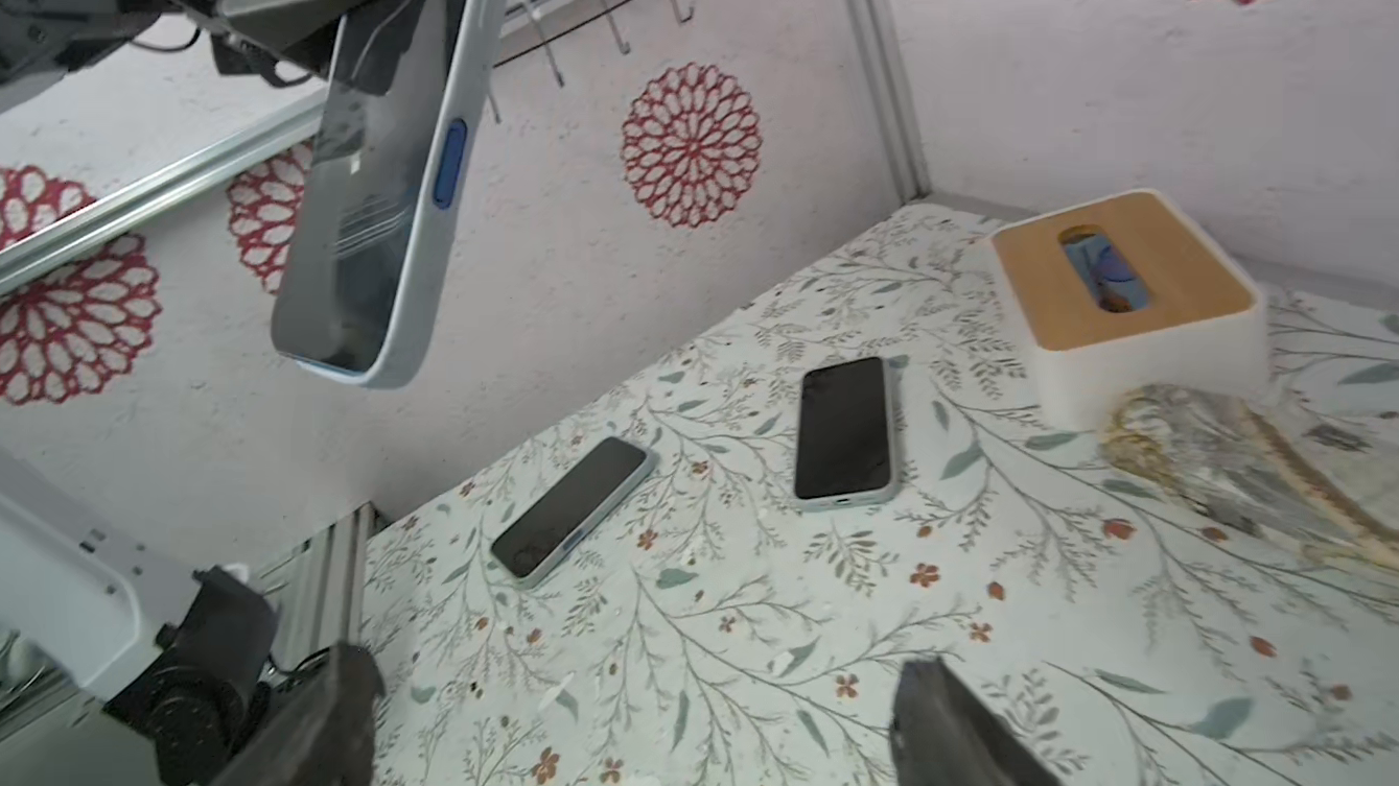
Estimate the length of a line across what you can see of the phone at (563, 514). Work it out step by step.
Actual span ≈ 14.5 cm
Edges: (508, 569), (634, 446)
Apparent span = √((634 - 508)² + (569 - 446)²) = 176 px
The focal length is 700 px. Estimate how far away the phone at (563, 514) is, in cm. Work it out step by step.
Distance from the camera = focal length · actual span / apparent span = 700 · 14.5 / 176 = 57.7 cm
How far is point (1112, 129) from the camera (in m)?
0.604
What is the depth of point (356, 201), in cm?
19.1
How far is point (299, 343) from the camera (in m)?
0.194
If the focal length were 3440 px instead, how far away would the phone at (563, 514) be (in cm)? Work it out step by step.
Distance from the camera = focal length · actual span / apparent span = 3440 · 14.5 / 176 = 283.4 cm
